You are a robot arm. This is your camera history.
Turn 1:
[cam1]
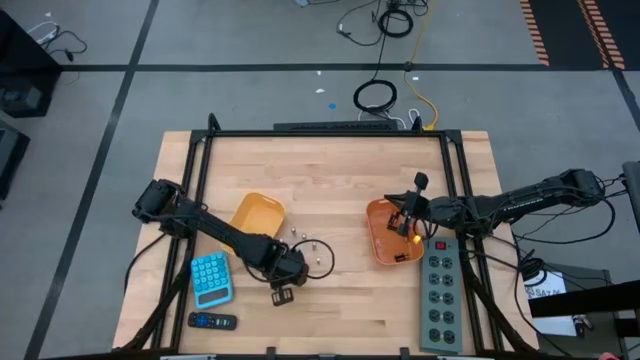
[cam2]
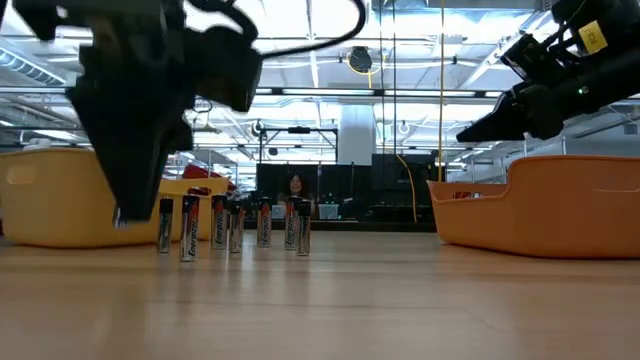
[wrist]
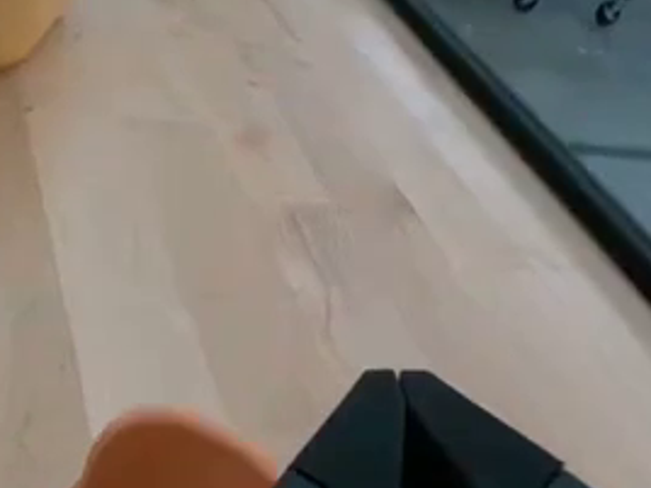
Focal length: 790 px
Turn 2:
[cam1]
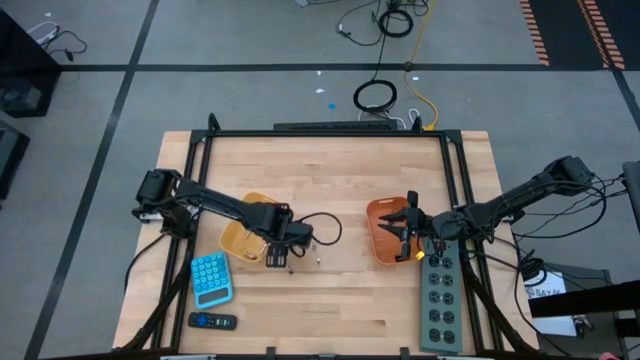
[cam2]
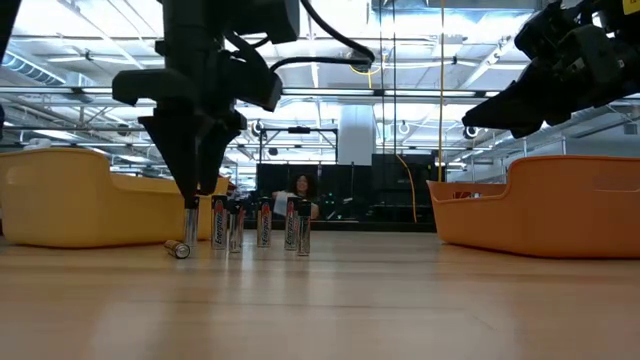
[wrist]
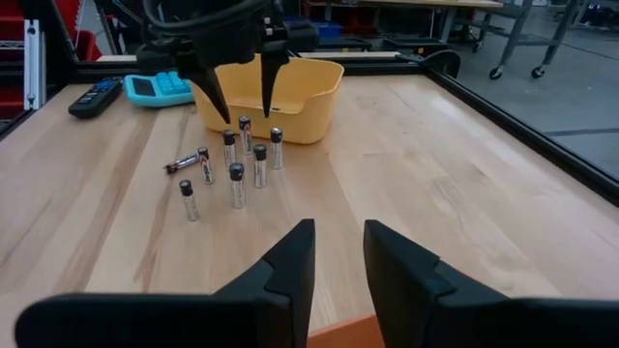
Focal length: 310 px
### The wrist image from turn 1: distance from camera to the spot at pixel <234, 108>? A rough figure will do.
43 cm

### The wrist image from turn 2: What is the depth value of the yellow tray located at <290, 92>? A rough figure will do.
53 cm

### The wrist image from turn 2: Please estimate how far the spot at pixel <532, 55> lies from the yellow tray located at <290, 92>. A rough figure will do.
405 cm

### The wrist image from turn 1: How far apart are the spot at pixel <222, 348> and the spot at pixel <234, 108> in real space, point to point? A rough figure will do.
18 cm

